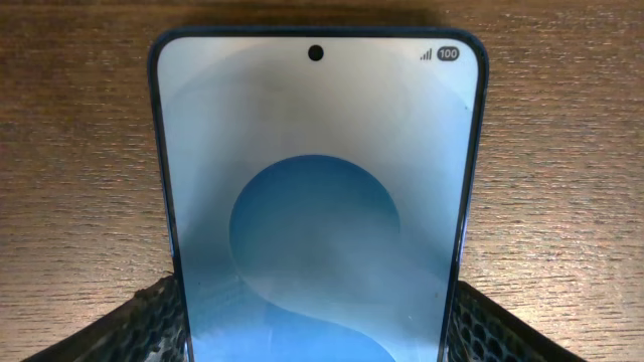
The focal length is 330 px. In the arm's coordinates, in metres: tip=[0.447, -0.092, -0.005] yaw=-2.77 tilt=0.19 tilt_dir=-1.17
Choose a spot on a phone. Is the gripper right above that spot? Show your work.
Phone: at (318, 119)
Where the gripper would land: (319, 297)
Gap right in the image: about -0.001 m
Gap up in the image: about 0.052 m
Image right, in the arm's axes = (cos(yaw), sin(yaw)) = (cos(-2.77), sin(-2.77)) = (-0.932, -0.363)
Image up, in the arm's axes = (-sin(yaw), cos(yaw)) = (0.363, -0.932)
Move = gap right * image right + gap up * image up = -0.001 * (-0.932, -0.363) + 0.052 * (0.363, -0.932) = (0.020, -0.048) m
Goal = tip + move = (0.447, -0.092) + (0.020, -0.048) = (0.467, -0.140) m
Length of the move = sqrt(0.020^2 + (-0.048)^2) = 0.052 m
Lined up (within 0.02 m)? 0.052 >= 0.02, so no
